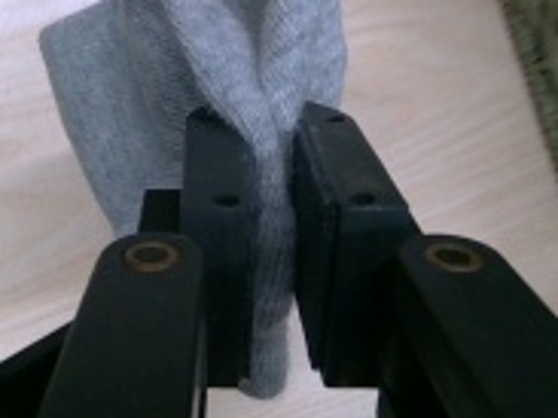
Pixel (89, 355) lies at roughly 0.06m from the camera.
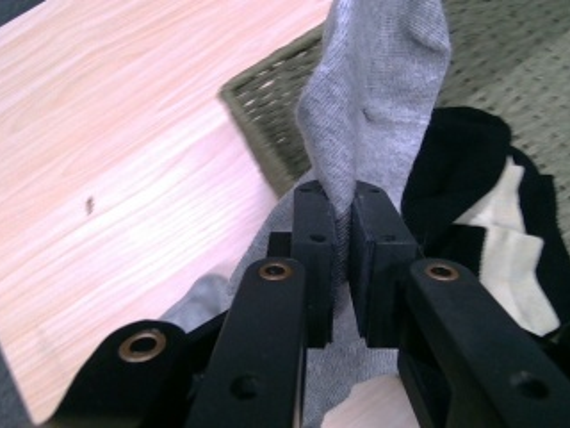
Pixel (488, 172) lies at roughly 0.26m from the camera.
